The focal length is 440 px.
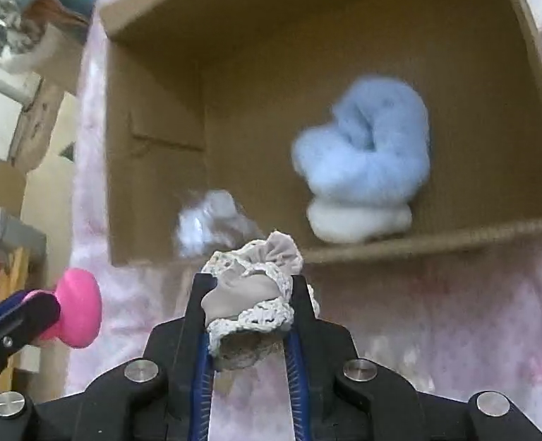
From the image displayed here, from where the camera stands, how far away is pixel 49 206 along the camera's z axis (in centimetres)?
180.5

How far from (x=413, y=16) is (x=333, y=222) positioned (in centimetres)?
15.4

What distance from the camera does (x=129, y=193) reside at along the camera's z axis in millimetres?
311

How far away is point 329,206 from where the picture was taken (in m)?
0.242

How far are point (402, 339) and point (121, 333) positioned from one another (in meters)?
0.273

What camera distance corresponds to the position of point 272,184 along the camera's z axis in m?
0.333

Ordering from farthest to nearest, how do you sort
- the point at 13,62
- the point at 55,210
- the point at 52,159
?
the point at 52,159 > the point at 55,210 > the point at 13,62

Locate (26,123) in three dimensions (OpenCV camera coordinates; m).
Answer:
(-1.626, -0.618, 2.511)

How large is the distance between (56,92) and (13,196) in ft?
2.381

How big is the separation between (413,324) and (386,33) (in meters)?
0.193

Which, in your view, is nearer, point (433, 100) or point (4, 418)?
point (4, 418)

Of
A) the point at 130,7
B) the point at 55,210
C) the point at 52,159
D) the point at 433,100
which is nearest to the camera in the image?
the point at 433,100

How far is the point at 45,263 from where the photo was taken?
1.638 m

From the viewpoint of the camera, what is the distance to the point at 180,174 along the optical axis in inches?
13.94

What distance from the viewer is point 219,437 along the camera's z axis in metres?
0.286

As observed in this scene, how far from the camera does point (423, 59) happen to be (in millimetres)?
260

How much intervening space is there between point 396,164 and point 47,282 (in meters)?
1.662

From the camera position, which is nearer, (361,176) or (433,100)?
(361,176)

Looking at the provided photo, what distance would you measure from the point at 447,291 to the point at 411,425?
186mm

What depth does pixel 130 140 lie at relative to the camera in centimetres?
31.7

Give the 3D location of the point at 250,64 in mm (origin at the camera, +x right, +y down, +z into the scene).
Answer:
(-16, -131, 350)

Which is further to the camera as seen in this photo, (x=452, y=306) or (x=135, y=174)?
(x=135, y=174)

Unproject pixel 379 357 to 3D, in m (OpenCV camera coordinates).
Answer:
(0.061, 0.078, 0.233)
